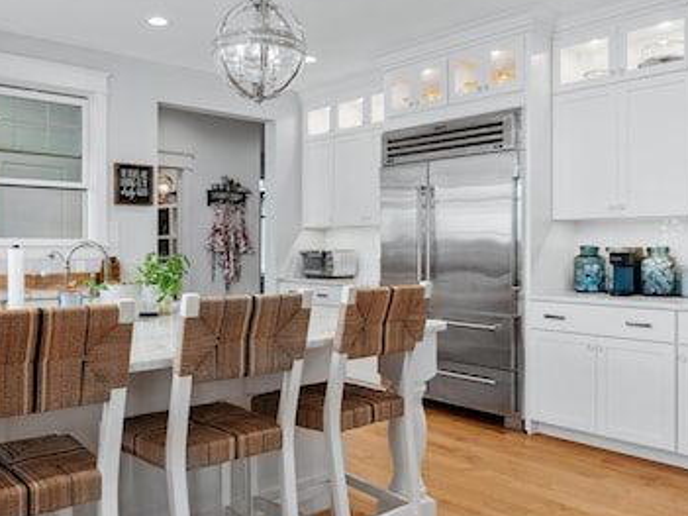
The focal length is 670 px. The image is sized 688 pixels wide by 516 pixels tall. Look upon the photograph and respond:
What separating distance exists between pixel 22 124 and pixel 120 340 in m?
3.83

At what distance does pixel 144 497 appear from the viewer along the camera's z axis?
2329 millimetres

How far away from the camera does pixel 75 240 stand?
4958 millimetres

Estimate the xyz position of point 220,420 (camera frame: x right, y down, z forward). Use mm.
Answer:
(-391, 511, 2067)

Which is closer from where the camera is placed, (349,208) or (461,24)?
(461,24)

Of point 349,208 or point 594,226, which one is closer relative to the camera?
point 594,226

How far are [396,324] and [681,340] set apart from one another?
212cm

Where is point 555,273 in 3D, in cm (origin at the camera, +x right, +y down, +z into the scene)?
(140, 11, 459)

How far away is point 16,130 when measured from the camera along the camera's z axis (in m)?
4.70

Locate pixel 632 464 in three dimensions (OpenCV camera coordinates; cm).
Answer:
(159, 115, 384)

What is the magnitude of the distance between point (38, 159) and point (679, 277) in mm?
4439

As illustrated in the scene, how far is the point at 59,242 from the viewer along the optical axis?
4843 mm

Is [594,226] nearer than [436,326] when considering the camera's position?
No

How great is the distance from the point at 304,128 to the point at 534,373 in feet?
10.5

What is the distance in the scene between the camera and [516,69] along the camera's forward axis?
4423 mm

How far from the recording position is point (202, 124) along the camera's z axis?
7.09m

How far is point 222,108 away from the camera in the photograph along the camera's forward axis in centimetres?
572

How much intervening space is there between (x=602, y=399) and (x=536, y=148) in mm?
1598

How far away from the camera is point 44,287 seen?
4.65 metres

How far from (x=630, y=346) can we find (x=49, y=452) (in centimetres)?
325

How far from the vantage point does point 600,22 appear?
4267 mm

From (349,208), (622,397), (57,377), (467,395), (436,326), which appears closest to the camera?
(57,377)

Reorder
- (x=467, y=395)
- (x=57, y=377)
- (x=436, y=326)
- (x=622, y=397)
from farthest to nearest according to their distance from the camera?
(x=467, y=395) → (x=622, y=397) → (x=436, y=326) → (x=57, y=377)
